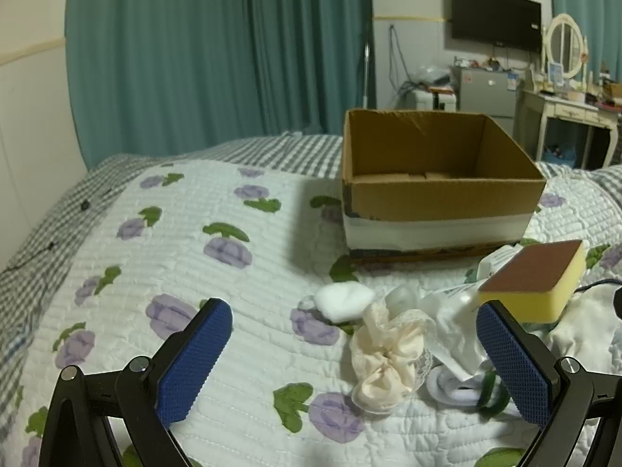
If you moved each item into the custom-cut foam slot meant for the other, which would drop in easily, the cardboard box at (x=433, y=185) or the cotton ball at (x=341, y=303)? the cotton ball
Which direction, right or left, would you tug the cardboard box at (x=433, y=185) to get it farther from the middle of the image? right
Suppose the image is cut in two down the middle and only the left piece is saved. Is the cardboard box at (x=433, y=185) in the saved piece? no
